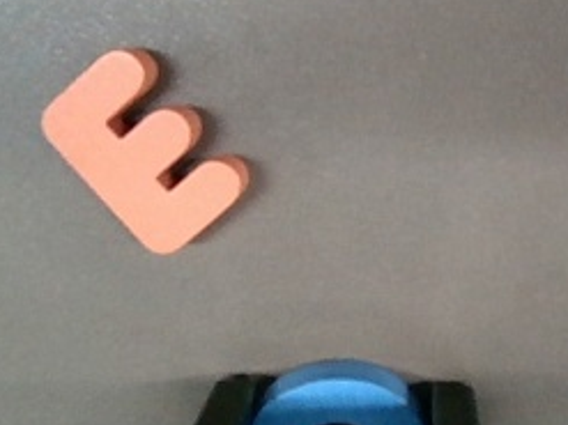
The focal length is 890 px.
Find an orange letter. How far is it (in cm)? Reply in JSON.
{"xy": [123, 161], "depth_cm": 14.5}
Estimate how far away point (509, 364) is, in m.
0.156
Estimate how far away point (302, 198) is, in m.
0.153
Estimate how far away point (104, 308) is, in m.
0.158
